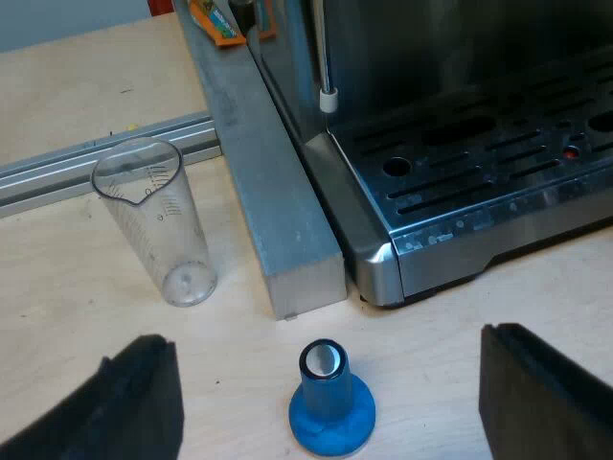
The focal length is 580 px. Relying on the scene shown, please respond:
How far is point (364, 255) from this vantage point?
0.359 m

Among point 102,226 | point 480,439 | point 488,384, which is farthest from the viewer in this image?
point 102,226

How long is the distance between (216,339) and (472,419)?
6.66 inches

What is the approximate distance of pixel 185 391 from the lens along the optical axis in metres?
0.367

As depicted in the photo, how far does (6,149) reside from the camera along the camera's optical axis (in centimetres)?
54.7

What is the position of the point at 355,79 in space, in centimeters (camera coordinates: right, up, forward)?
(2.9, 11.6, 40.8)

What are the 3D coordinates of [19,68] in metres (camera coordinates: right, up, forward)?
(-0.322, 0.193, 0.640)

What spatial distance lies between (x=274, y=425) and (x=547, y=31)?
344 millimetres

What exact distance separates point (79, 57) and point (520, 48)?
1.518 ft

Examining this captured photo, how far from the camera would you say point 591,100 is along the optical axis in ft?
1.406

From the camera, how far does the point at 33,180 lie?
1.565 ft

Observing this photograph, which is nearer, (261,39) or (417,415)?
(417,415)

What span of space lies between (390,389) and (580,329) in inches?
5.00

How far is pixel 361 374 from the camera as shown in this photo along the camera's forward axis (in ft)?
1.190

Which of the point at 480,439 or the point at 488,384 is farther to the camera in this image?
the point at 480,439

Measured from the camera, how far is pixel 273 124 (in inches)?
17.72

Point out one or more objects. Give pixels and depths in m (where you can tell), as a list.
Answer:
- blue tamper (330, 407): 0.307 m
- thin steam wand (327, 67): 0.386 m
- aluminium rail (57, 172): 0.479 m
- grey metal bar (273, 201): 0.397 m
- measuring glass (158, 225)
- espresso machine (460, 220): 0.364 m

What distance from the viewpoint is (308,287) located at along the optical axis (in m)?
0.377
